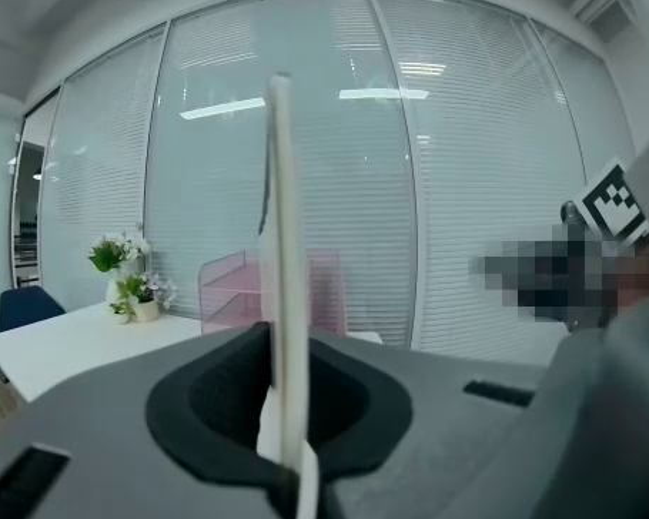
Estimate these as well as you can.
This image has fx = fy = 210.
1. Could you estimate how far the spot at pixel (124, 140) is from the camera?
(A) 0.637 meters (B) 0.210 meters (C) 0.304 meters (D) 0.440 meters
(A) 0.637 meters
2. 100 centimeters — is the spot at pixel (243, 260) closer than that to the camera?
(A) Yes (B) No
(A) Yes
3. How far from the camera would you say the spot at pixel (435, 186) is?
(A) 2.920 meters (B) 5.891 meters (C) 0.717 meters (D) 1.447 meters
(C) 0.717 meters
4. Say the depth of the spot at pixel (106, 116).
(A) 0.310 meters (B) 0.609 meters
(B) 0.609 meters
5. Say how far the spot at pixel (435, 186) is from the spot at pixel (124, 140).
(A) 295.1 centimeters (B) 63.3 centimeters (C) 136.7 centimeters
(C) 136.7 centimeters
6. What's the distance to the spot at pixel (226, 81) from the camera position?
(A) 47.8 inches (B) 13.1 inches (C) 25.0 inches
(C) 25.0 inches
